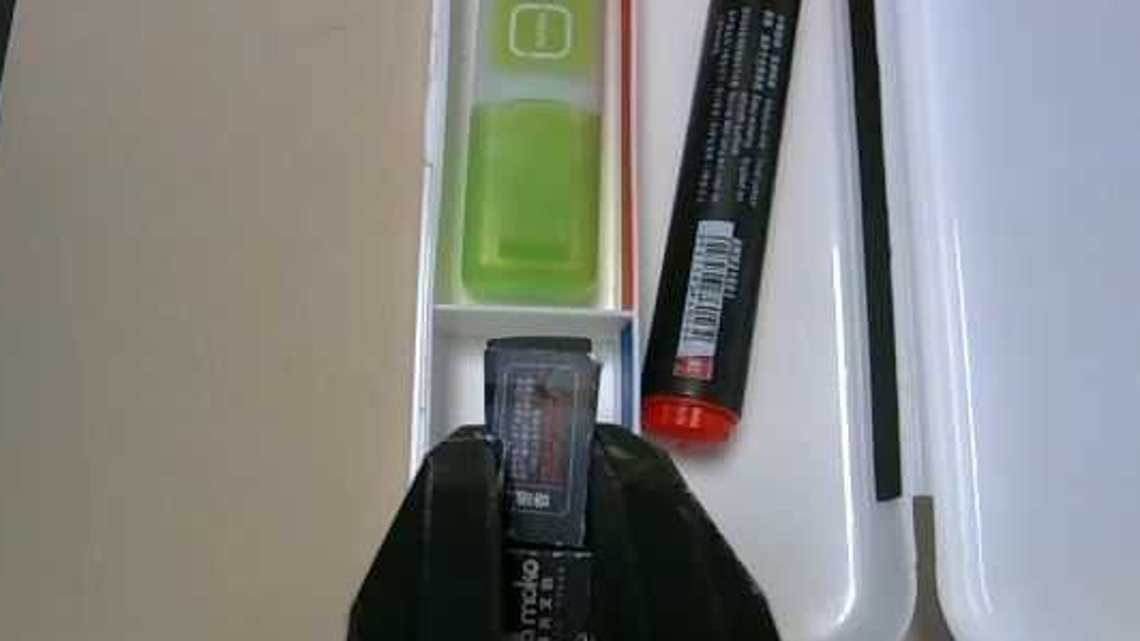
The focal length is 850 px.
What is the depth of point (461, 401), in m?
0.154
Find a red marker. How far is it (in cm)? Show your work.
Location: (695, 369)
Edges: (682, 159), (775, 172)
Apparent size = √((775 - 682)² + (172 - 159)²) = 94 px
Physical size ≈ 1.7 cm
Depth = focal length × physical size / apparent size = 850 × 1.7 / 94 = 15.4 cm
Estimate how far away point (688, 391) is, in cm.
14.4
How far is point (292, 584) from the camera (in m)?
0.148
